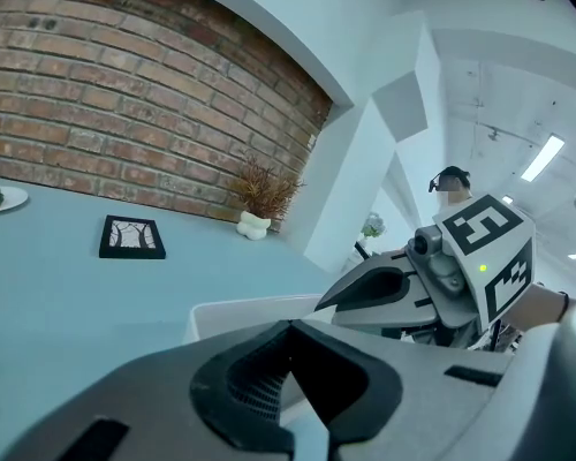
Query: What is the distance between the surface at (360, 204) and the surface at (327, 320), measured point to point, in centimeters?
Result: about 81.3 centimeters
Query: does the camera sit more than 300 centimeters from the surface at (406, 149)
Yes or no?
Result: no
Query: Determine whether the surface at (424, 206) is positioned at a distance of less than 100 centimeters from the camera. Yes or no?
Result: no
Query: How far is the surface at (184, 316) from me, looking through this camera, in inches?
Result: about 7.5 inches
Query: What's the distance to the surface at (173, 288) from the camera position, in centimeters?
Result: about 22.2 centimeters
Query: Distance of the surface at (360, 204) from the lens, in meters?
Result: about 0.850 meters
